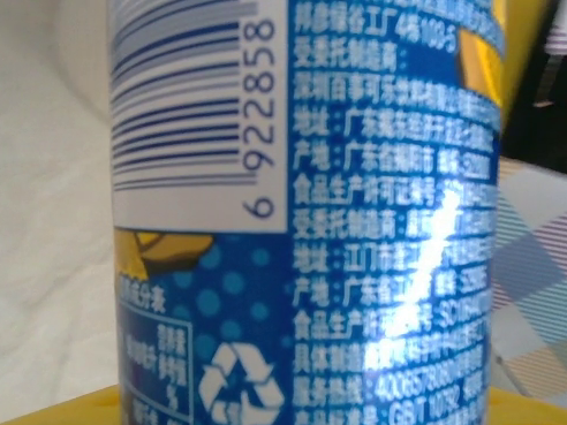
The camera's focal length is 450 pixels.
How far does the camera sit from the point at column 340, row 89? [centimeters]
about 5.0 centimeters

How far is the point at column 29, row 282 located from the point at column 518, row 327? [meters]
about 0.691 meters

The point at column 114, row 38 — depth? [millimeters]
about 65 millimeters

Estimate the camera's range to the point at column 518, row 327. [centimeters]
about 70.7 centimeters

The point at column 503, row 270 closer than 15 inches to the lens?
no

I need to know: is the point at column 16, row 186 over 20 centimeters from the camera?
yes

